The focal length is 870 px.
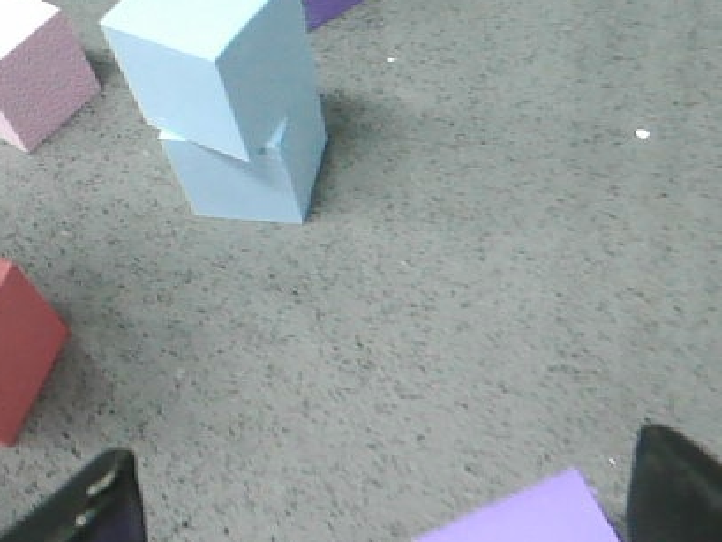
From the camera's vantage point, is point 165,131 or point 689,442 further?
point 165,131

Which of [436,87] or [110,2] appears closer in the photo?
[436,87]

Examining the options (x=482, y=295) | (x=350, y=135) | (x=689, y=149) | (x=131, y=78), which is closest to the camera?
(x=131, y=78)

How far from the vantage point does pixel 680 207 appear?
1.387 feet

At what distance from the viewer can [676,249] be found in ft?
1.343

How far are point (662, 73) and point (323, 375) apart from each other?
25.3 centimetres

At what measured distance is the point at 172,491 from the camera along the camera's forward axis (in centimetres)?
37.3

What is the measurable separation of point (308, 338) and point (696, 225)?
19.4 centimetres

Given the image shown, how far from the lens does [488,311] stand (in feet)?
1.325

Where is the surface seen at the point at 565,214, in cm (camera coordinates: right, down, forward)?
(10.2, -2.8, 43.0)

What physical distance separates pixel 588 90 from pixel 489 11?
8.8cm

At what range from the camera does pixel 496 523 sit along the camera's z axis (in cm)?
28.6

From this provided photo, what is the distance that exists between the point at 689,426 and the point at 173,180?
11.34 inches

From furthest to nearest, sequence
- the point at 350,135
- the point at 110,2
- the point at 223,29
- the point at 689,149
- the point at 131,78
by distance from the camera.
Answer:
the point at 110,2, the point at 350,135, the point at 689,149, the point at 131,78, the point at 223,29

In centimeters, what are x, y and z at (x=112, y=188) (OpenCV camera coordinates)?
(-13.6, -4.5, 47.9)

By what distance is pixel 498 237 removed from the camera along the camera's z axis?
0.427 metres

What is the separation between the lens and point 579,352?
1.265 feet

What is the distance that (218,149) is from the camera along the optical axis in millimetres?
399

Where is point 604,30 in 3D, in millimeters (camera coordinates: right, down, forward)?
(141, -139, 500)

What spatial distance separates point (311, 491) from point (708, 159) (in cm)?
25.7

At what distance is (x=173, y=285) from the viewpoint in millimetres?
436

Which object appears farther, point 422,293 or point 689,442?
point 422,293

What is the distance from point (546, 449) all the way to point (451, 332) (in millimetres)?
69
